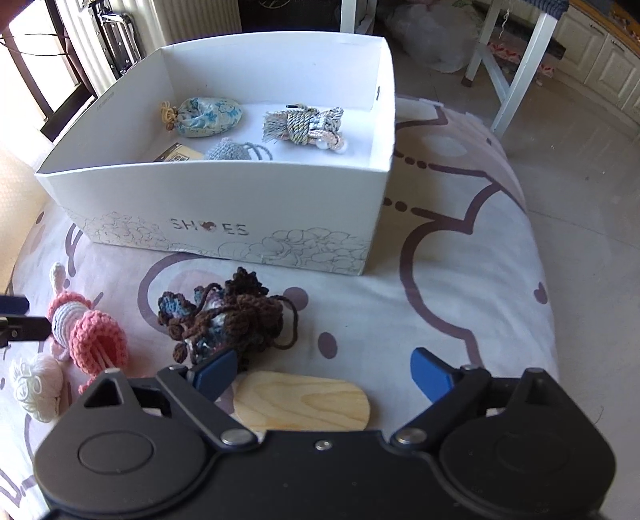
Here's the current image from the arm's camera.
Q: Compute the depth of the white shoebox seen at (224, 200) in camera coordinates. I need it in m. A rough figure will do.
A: 0.18
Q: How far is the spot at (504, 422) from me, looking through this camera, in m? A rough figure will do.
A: 0.05
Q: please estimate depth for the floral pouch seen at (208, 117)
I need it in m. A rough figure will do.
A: 0.30
